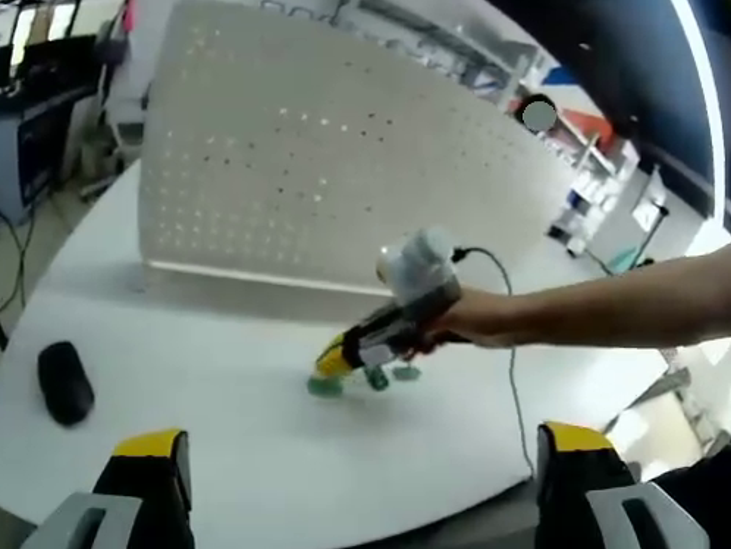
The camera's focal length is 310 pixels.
Operator: Is it the case that the surface at <294, 107> is closer to the camera than the surface at <176, 254>? Return JSON.
Robot: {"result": true}
Operator: Is it the case that the surface at <147, 188> is closer to the camera than the surface at <511, 220>? Return JSON.
Robot: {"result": true}
Operator: Is it the case that the surface at <319, 306> is closer to the camera than the surface at <210, 380>? Return JSON.
Robot: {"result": false}
Operator: Estimate the camera's range to the surface at <357, 298>. Measure in m. Return JSON.
Robot: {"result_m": 0.525}
Operator: What distance separates the surface at <147, 188> from the surface at <294, 107>? Measure in m. Return JSON.
Robot: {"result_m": 0.213}
